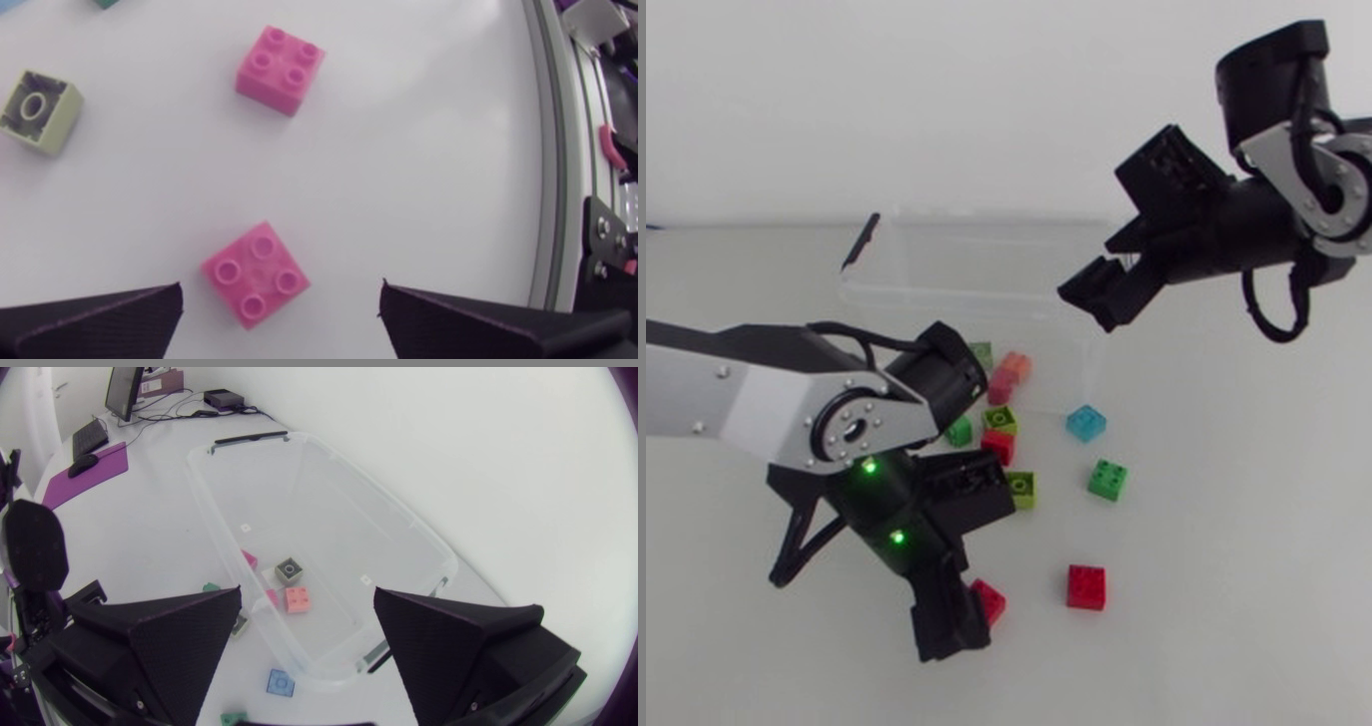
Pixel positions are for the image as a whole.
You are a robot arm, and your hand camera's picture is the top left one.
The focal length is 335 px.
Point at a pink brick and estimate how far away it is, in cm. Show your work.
Pixel: (258, 272)
Edge pixels: (221, 299), (288, 252)
Apparent span = sqrt((288 - 221)^2 + (299 - 252)^2) = 82 px
Actual span: about 3.1 cm
Depth = focal length * actual span / apparent span = 335 * 3.1 / 82 = 12.7 cm
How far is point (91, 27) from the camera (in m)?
0.144
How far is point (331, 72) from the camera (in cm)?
16.6
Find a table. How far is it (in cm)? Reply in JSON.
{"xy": [442, 140], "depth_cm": 17.3}
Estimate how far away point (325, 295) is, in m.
0.148
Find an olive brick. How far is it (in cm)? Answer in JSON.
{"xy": [40, 109], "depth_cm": 11.4}
